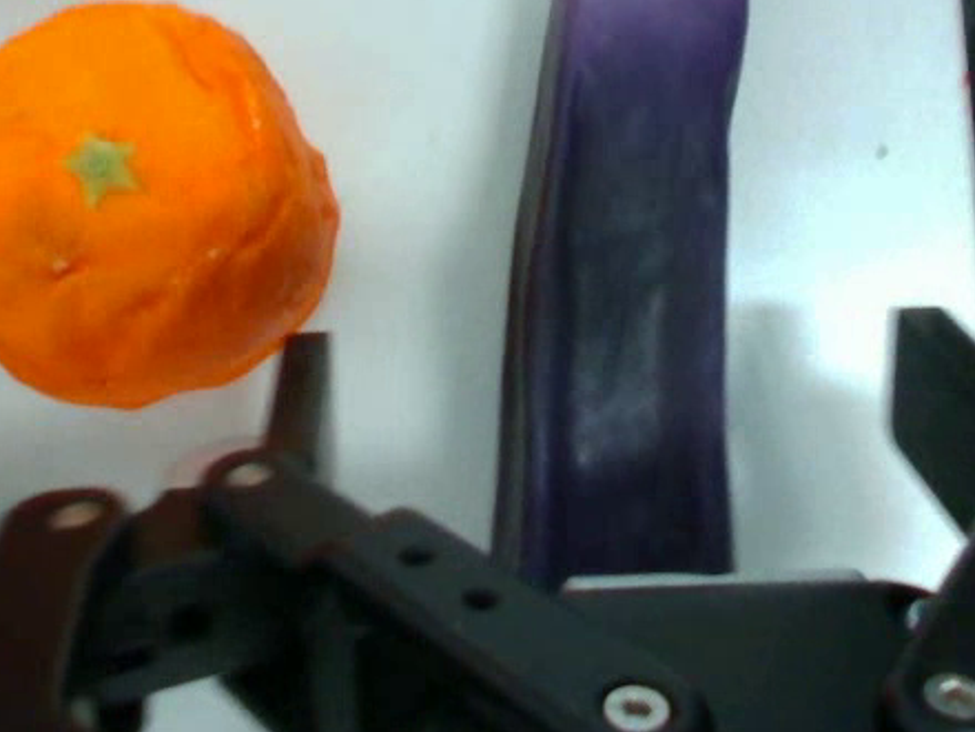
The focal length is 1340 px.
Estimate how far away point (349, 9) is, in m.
0.24
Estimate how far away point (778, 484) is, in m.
0.23
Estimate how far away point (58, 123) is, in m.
0.19
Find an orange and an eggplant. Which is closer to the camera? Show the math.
Orange: at (122, 205), depth ≈ 18.9 cm
Eggplant: at (632, 238), depth ≈ 21.4 cm
Depths: 18.9 < 21.4
Answer: orange
